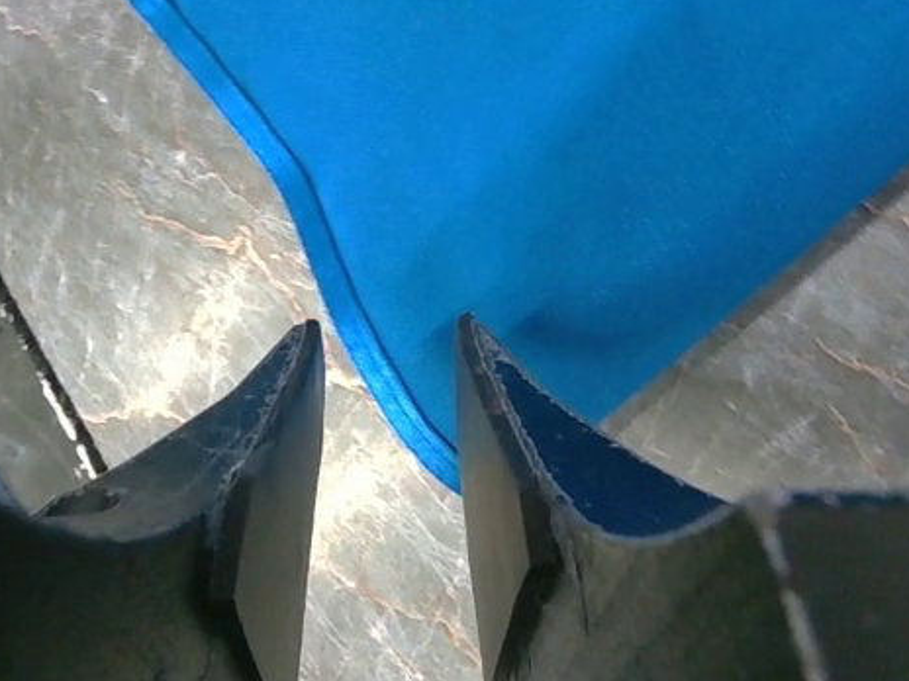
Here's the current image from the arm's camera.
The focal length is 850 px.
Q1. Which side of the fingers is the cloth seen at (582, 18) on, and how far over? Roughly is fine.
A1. 38 mm to the right or so.

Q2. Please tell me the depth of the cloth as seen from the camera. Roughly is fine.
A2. The cloth sits about 166 mm away.

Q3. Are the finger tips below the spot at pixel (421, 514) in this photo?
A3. No.

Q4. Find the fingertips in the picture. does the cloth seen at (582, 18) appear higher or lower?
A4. In the picture, the cloth seen at (582, 18) appears higher than the fingertips.

